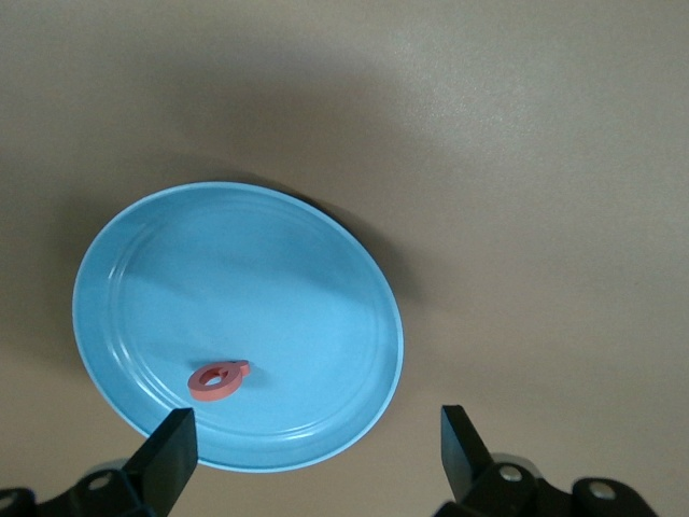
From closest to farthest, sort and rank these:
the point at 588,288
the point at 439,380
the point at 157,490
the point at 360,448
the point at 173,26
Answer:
the point at 157,490
the point at 173,26
the point at 588,288
the point at 439,380
the point at 360,448

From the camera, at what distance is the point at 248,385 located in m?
0.279

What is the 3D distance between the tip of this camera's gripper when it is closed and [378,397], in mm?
101

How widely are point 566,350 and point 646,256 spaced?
7.2 centimetres

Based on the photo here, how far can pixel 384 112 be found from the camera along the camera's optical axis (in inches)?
8.57

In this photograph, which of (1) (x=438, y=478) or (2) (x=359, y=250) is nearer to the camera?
(2) (x=359, y=250)

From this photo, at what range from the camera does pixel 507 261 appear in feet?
0.795

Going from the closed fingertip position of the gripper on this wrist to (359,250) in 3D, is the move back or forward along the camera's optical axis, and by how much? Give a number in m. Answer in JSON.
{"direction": "forward", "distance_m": 0.056}

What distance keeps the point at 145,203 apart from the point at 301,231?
0.273 feet

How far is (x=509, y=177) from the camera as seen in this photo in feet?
0.741

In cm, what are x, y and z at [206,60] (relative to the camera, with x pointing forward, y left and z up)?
(21.3, 7.2, 10.3)

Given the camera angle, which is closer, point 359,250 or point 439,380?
point 359,250

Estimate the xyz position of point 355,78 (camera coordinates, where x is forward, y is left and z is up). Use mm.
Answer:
(212, -5, 93)

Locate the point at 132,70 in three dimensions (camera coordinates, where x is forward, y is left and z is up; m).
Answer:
(0.216, 0.112, 0.099)

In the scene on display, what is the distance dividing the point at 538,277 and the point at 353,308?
111mm

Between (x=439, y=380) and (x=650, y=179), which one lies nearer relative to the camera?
(x=650, y=179)

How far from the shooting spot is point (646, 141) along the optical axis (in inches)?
8.49

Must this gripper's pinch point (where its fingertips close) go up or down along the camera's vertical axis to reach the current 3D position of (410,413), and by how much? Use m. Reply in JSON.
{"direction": "down", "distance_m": 0.045}

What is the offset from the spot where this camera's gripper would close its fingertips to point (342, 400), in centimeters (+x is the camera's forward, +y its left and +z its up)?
(11.1, -0.8, -3.3)

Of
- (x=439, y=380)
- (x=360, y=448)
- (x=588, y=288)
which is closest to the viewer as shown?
(x=588, y=288)

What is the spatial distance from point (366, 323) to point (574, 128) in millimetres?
156

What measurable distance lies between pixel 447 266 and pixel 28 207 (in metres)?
0.252

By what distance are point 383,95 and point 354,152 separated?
0.033 metres

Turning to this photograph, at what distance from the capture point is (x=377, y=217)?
23.7 centimetres

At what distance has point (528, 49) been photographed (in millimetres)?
204

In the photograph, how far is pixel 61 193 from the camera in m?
0.242

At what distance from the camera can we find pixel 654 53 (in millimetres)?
201
